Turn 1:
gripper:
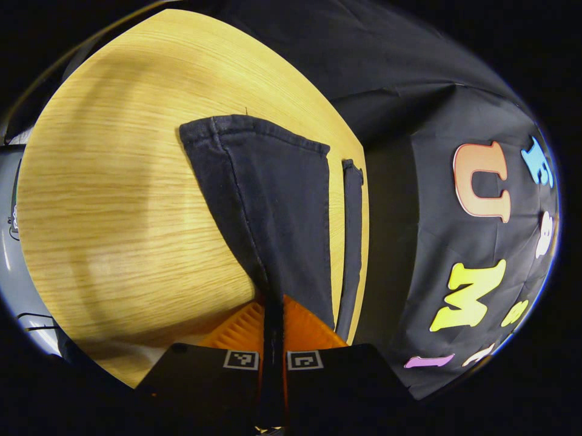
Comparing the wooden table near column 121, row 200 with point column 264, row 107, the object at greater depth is point column 264, row 107.
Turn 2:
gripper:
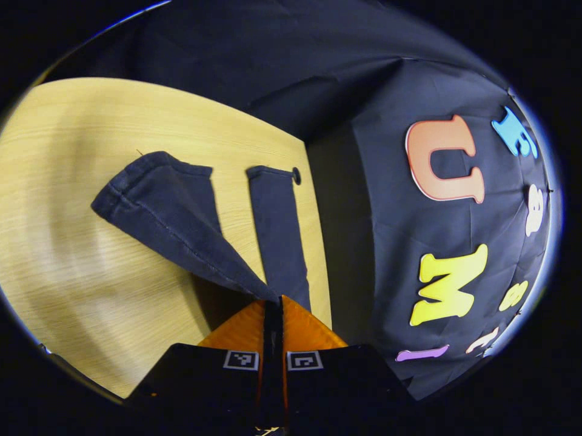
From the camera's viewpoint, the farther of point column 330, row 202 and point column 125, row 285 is point column 330, row 202.
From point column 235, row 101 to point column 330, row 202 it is 51.2 cm.
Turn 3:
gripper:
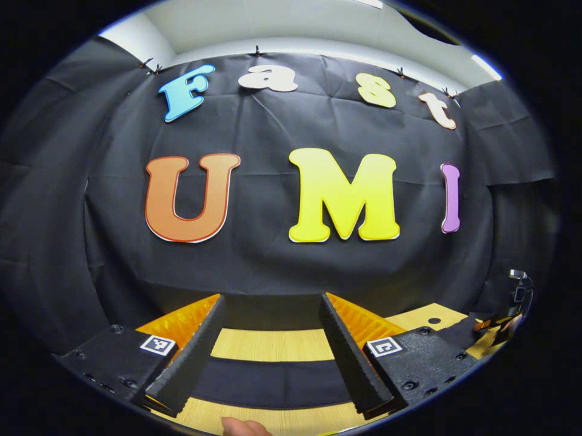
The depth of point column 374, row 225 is 53.3 cm.
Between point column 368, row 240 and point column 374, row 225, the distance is 5.6 cm.
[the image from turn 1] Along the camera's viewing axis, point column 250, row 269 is 12.7 cm out.
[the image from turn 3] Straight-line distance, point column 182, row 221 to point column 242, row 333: 42.6 cm.
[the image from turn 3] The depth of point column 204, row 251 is 47.9 cm.
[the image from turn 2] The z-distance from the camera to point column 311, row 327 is 9.3 cm.
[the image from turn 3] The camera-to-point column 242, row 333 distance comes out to 48.1 cm.
